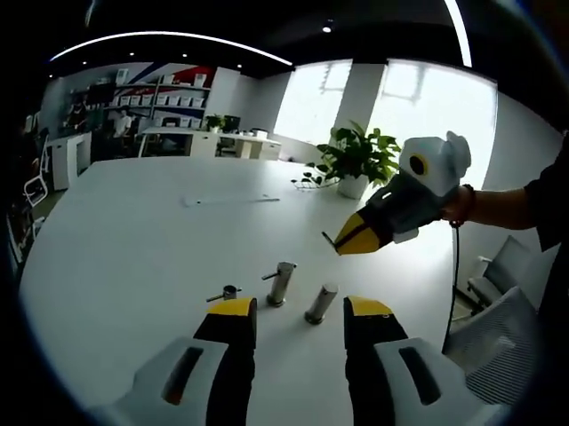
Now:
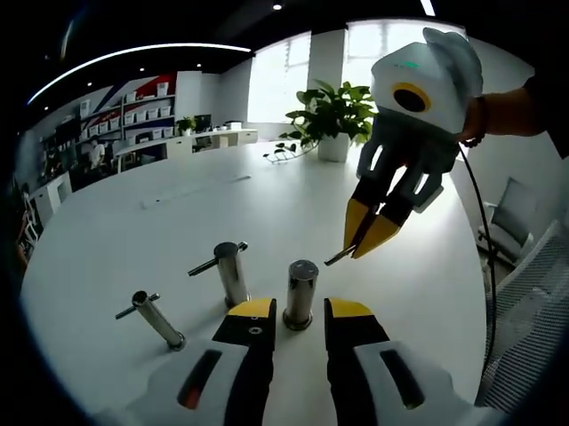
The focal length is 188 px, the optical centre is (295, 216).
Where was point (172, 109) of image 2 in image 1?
[204, 102]
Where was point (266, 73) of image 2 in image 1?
[301, 90]
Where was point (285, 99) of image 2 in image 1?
[315, 122]
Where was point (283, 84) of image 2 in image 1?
[315, 106]
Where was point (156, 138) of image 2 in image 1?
[182, 125]
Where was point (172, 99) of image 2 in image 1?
[206, 92]
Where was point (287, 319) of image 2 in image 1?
[307, 316]
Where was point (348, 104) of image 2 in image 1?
[374, 148]
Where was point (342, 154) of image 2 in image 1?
[359, 193]
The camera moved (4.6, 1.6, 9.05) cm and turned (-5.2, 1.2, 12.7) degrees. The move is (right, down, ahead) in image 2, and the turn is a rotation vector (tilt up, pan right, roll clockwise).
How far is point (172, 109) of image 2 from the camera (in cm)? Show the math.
Same point in image 1: (204, 102)
Lens distortion: too large to triangulate
Estimated depth ≈ 363.3 cm
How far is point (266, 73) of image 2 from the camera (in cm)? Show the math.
Same point in image 1: (301, 90)
Lens distortion: too large to triangulate
Estimated depth ≈ 311.6 cm
